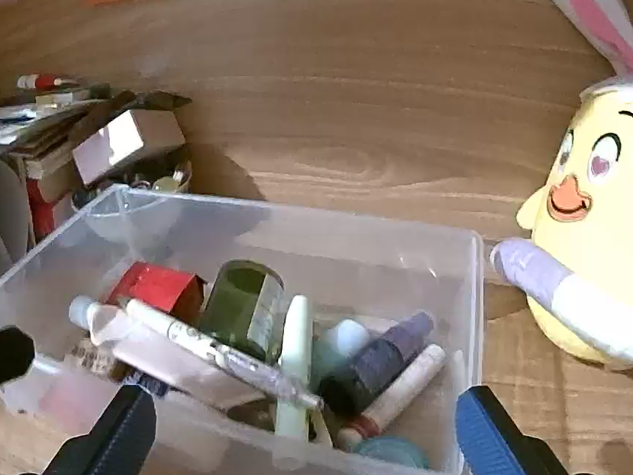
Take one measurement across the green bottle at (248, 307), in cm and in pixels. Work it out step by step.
Physical size ~ 4.2 cm
Opposite edges: (211, 292), (276, 319)
Size in the image = sqrt((276 - 211)**2 + (319 - 292)**2) = 70 px
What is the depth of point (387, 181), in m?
0.37
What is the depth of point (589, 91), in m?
0.22
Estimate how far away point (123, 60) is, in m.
0.37
